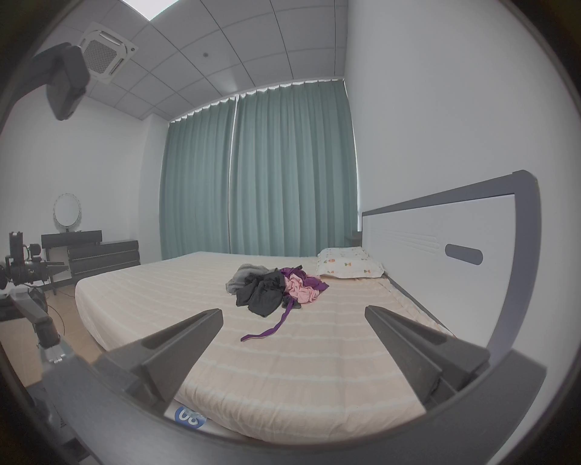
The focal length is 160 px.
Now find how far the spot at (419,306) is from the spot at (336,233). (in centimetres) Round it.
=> ~144 cm.
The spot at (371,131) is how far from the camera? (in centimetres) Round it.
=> ~108 cm.
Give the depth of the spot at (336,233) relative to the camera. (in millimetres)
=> ~1893 mm.
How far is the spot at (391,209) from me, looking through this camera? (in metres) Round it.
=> ~0.84 m.
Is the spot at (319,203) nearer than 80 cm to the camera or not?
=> No.
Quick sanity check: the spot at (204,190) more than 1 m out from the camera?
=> Yes.
